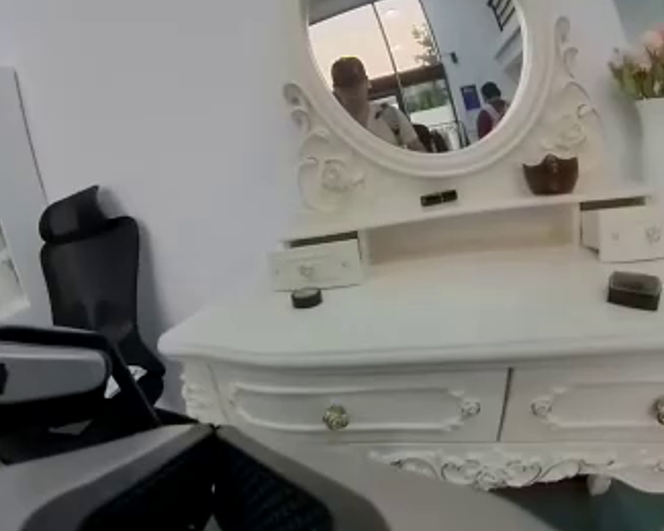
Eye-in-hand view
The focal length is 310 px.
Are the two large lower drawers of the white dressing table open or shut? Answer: Both of the large lower drawers are shut.
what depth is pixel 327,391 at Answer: around 37.9 centimeters
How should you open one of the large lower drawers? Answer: Grip its knob and pull gently straight out
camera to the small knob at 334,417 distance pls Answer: around 37.7 centimeters
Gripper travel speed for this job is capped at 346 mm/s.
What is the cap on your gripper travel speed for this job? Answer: My gripper travel speed is capped at 346 mm/s.
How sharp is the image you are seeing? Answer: Rather soft and slightly blurry
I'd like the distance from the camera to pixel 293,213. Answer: around 79.1 centimeters
